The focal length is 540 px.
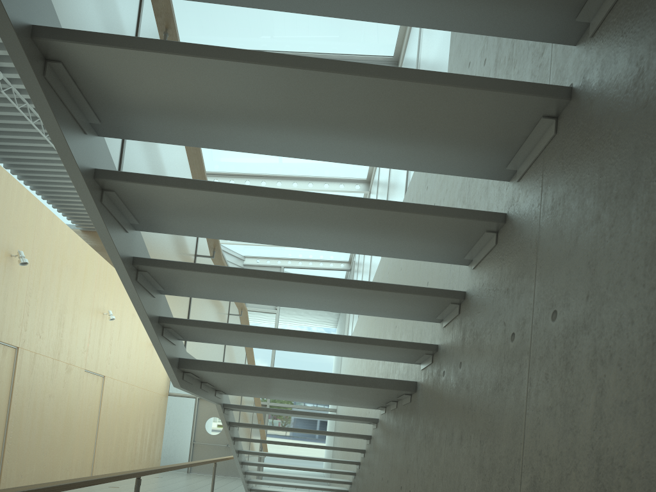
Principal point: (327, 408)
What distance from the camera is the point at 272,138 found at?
188cm

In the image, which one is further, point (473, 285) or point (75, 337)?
point (75, 337)

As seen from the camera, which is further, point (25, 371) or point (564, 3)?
point (25, 371)

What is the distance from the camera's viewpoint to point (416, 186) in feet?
14.2

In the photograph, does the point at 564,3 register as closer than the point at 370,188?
Yes

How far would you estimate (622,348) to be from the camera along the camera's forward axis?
1.15 m

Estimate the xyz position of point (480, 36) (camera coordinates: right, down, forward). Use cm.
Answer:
(75, -184, 269)

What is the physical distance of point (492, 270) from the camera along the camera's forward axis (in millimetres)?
2114

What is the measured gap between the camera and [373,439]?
558 cm

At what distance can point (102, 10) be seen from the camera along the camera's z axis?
1955 mm

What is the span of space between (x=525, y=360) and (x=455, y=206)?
150 cm

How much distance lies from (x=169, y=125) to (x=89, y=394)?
8.93m

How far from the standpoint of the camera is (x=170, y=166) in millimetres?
2925

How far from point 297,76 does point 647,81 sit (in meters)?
0.90

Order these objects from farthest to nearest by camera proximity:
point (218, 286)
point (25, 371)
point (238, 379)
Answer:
point (25, 371) > point (238, 379) > point (218, 286)

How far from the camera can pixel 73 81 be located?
1669mm

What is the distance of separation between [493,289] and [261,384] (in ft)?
7.12

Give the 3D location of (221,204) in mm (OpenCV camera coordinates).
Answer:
(-409, -783, 2087)

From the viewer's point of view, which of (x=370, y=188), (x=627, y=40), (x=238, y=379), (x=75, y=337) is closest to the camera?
(x=627, y=40)

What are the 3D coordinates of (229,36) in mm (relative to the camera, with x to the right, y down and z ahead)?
(-1213, -4561, 6671)

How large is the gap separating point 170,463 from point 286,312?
5.31 m

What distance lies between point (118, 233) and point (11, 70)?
6.41m

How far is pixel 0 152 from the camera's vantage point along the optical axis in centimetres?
884
